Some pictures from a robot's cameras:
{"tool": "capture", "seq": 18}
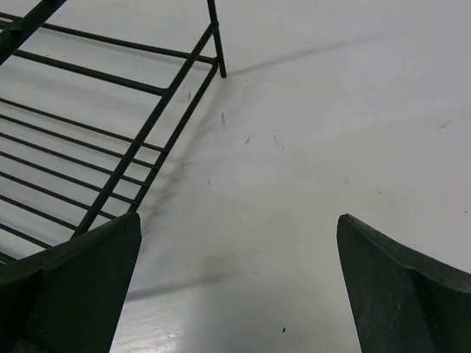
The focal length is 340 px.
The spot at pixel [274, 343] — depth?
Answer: 18.5 centimeters
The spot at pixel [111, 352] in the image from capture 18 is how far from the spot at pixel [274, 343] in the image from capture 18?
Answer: 9.1 centimeters
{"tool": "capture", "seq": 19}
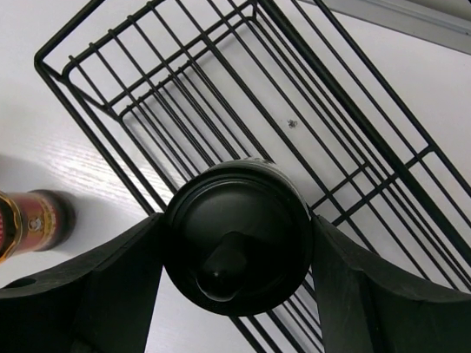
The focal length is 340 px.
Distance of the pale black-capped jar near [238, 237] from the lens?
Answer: 12.0 centimeters
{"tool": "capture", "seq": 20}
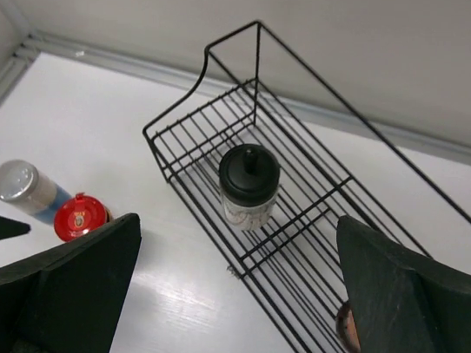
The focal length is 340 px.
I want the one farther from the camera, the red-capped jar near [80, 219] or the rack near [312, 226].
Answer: the rack
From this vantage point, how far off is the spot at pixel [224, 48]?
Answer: 63.1 centimeters
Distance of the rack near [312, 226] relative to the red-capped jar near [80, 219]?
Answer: 35.2 centimeters
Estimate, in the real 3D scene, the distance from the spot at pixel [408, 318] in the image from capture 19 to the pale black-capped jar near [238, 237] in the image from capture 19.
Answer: 7.3 centimeters
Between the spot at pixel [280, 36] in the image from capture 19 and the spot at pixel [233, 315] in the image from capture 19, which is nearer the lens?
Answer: the spot at pixel [233, 315] in the image from capture 19
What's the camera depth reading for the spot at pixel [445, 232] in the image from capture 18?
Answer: 20.5 centimeters
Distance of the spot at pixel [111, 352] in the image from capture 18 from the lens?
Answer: 19.1 centimeters
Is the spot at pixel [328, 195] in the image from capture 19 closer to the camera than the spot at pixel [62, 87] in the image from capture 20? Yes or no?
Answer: yes
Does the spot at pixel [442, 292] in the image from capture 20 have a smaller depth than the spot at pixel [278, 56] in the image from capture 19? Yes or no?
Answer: yes
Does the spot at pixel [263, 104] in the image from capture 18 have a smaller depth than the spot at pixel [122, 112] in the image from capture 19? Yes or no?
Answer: yes
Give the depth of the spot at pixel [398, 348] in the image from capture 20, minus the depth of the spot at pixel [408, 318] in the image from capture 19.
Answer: 3.1 centimeters
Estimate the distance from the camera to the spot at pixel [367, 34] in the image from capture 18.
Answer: 29.6 centimeters
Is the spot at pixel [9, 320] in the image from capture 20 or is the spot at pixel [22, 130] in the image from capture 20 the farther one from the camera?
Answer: the spot at pixel [22, 130] in the image from capture 20
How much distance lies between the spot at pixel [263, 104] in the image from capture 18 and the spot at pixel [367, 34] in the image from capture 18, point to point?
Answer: 12.1 centimeters
